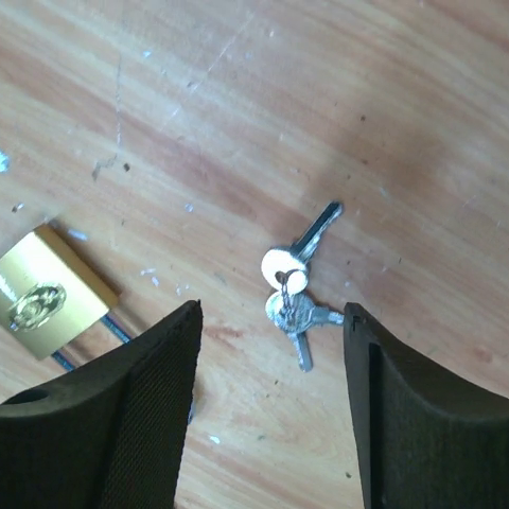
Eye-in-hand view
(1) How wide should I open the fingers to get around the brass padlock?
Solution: 4.4 centimeters
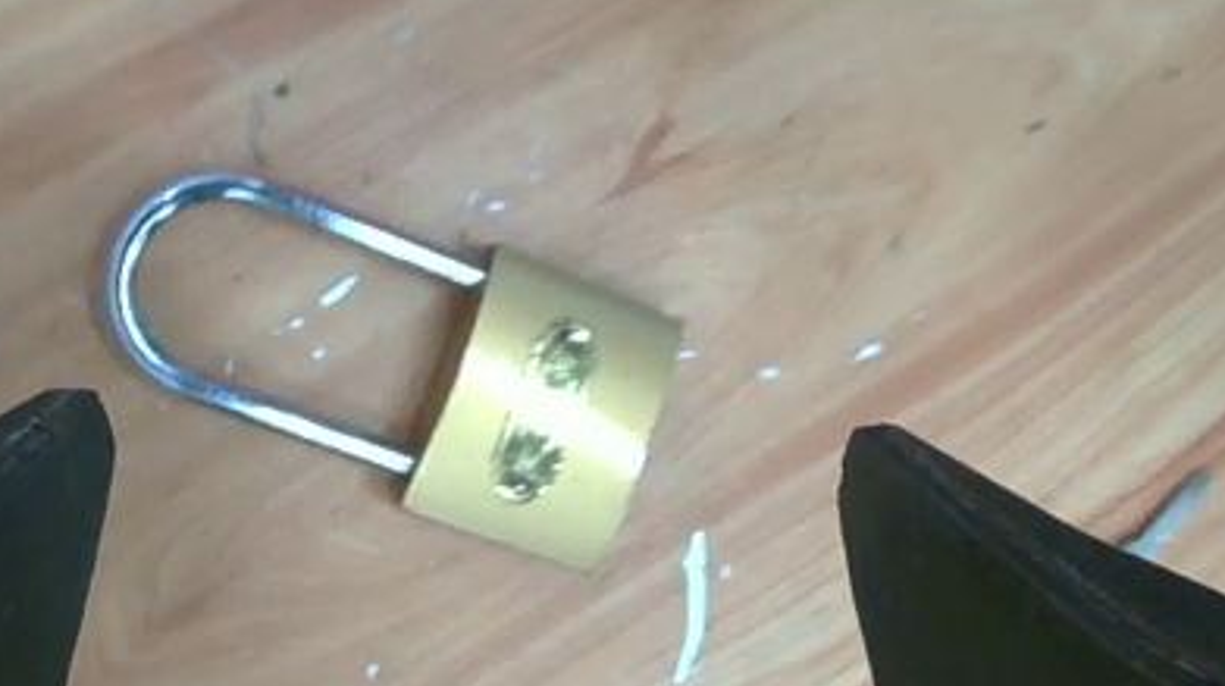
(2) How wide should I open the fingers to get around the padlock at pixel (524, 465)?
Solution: 4.5 centimeters
